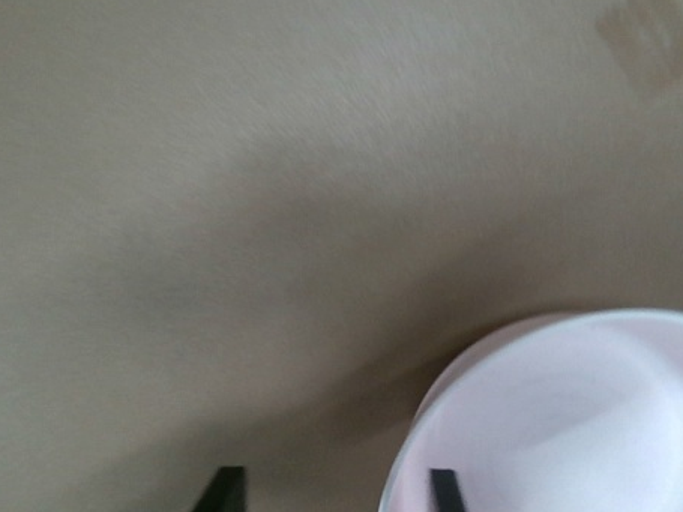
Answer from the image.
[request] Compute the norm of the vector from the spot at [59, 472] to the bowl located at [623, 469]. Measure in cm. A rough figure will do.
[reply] ~18 centimeters.
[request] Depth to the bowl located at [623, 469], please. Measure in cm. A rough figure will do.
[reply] ~18 centimeters.
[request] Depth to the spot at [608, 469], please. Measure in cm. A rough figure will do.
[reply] ~18 centimeters.
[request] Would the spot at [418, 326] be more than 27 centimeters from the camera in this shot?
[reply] No.
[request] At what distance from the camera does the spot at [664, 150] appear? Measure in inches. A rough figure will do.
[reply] ~7 inches.
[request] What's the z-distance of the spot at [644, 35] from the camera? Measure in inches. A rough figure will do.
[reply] ~6 inches.
